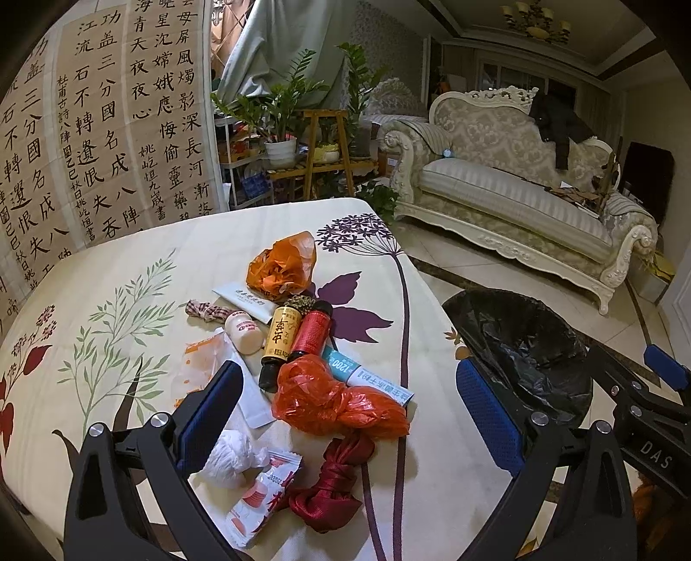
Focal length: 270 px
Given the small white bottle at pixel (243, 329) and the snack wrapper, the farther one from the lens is the small white bottle.
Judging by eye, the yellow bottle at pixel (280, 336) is nineteen centimetres from the camera.
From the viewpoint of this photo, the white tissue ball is twelve centimetres away.
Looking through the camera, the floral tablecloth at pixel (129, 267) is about thirty-one centimetres away.
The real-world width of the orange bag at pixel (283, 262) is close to five centimetres.
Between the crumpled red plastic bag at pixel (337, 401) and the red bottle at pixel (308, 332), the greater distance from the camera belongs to the red bottle.
